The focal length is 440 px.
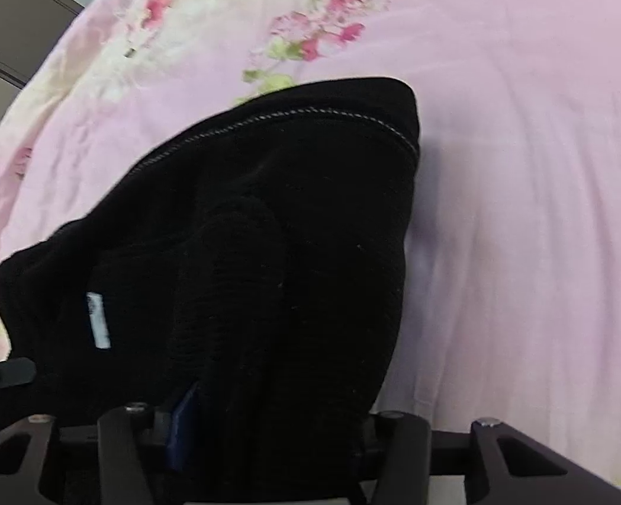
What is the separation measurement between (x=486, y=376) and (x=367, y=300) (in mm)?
61

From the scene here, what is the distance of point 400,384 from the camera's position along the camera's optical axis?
164 mm

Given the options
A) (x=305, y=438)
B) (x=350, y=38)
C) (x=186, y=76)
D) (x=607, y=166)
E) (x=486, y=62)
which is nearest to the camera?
(x=305, y=438)

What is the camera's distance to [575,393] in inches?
4.94

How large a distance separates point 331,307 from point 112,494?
79mm

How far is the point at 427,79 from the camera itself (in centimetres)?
21.1

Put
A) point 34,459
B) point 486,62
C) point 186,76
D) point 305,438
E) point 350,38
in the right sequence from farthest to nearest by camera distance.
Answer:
point 186,76, point 350,38, point 486,62, point 305,438, point 34,459

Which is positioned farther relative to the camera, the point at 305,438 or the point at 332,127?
the point at 332,127

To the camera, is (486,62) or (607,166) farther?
(486,62)

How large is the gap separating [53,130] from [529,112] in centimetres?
59.0

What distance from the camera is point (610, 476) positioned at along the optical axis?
10.7 cm

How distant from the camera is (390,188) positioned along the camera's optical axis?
0.14 meters

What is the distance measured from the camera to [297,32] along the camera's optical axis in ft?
0.96

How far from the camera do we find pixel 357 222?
0.433 ft

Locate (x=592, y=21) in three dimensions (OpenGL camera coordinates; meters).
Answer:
(0.141, 0.116, -0.163)

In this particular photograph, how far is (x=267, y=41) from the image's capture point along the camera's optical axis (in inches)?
12.24

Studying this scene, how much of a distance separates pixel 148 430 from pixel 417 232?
0.444 ft

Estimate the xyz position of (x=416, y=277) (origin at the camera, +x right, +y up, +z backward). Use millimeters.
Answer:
(44, -10, -177)

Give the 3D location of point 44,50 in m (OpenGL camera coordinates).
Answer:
(-1.625, 1.317, -2.194)

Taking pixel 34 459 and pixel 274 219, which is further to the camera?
pixel 274 219

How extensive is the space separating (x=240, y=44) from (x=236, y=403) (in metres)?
0.31

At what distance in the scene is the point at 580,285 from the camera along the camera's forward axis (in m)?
0.14

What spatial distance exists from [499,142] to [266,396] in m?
0.14
